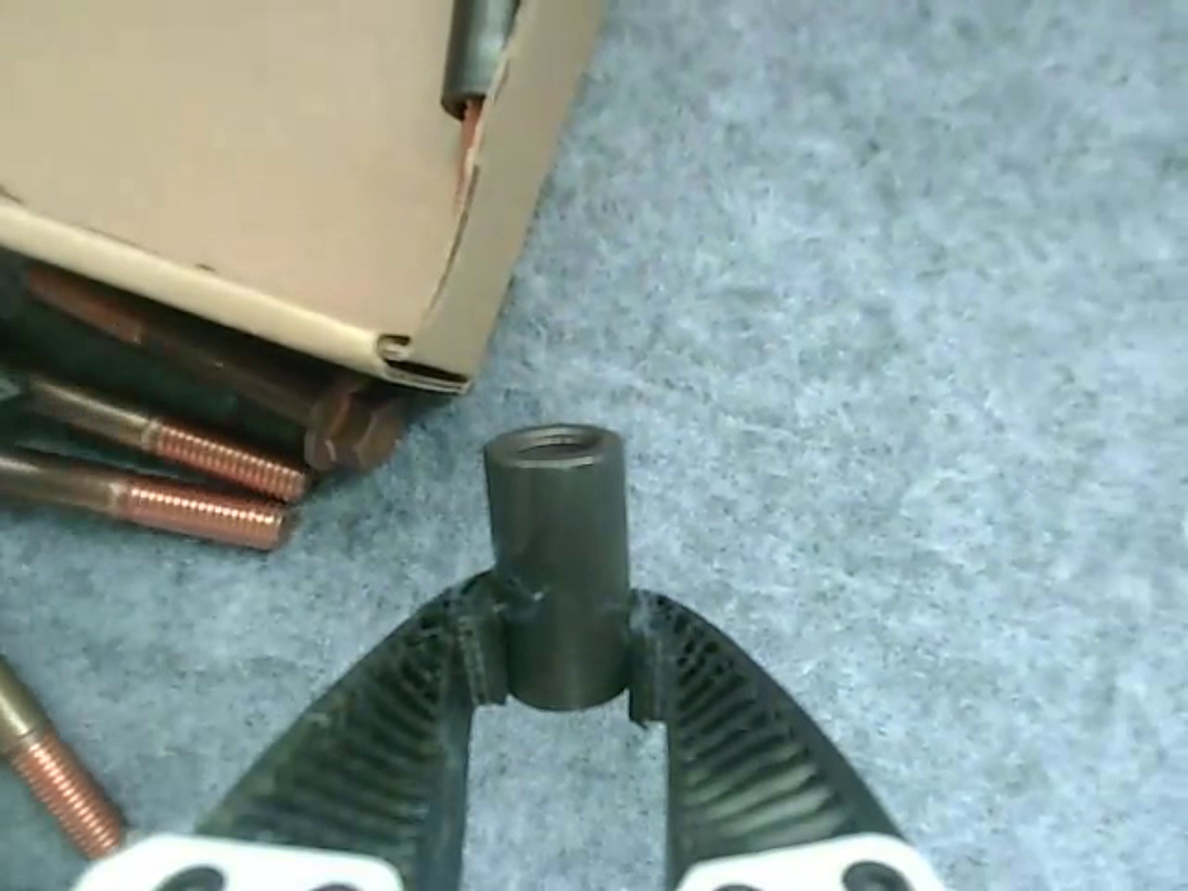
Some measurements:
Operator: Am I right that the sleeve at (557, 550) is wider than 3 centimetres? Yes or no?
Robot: No
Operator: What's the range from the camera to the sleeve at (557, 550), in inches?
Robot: 4.2 inches
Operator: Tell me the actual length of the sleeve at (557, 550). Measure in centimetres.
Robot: 3.9 centimetres
